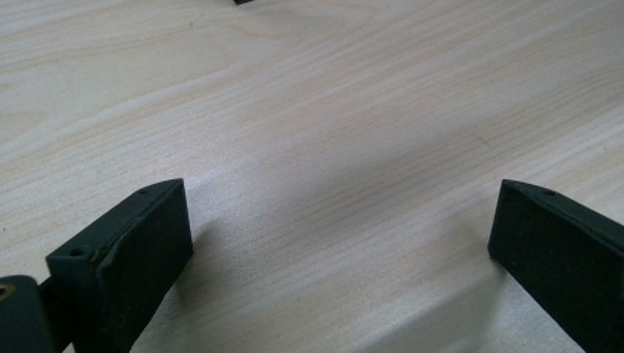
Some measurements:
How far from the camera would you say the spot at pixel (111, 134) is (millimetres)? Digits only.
119
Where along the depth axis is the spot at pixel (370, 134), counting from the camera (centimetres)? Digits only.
11.8
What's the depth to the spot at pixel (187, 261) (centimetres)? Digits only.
9.7
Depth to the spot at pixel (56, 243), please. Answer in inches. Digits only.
4.0
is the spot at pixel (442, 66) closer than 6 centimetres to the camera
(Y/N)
N
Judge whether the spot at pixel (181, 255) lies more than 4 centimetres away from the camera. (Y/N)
Y
